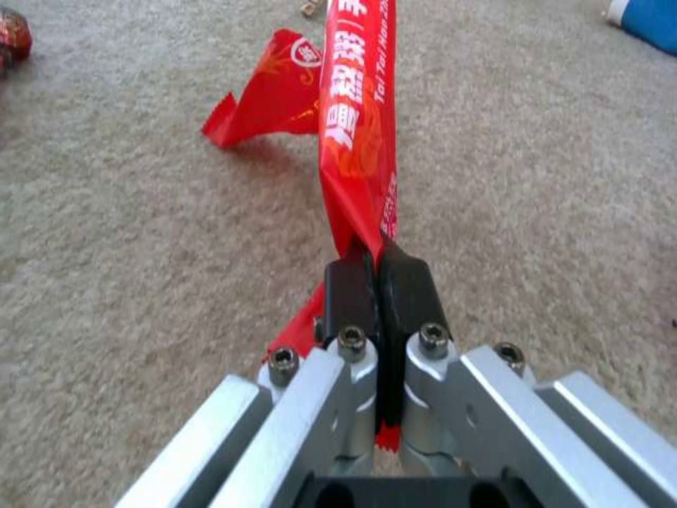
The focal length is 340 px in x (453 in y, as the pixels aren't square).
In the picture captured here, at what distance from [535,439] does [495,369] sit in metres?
0.016

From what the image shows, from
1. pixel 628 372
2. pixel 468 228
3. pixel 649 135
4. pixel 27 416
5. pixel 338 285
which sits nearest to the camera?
pixel 338 285

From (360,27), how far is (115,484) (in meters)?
0.164

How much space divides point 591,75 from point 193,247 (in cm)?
42.9

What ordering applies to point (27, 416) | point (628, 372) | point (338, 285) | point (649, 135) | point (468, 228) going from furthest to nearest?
point (649, 135) → point (468, 228) → point (628, 372) → point (27, 416) → point (338, 285)

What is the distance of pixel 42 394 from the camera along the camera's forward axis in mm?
142

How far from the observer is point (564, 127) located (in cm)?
30.6

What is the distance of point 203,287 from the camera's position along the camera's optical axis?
17.7 centimetres

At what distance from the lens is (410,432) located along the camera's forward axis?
0.094 metres

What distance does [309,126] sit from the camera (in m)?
0.220

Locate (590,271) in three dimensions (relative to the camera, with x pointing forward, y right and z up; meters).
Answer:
(0.207, 0.151, -0.008)

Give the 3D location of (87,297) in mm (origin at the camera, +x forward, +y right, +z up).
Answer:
(167, -125, -16)

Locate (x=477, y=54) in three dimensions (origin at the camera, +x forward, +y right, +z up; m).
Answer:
(0.378, 0.149, 0.164)

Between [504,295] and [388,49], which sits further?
[504,295]

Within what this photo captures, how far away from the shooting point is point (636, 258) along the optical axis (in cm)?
21.8

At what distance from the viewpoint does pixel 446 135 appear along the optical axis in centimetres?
27.9

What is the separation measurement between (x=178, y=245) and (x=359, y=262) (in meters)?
0.119

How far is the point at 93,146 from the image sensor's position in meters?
0.227

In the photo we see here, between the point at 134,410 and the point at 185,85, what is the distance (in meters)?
0.211

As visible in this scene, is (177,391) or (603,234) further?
(603,234)

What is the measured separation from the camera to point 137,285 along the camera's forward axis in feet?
0.568

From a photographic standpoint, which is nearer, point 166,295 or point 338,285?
point 338,285

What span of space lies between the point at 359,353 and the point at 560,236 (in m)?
0.194
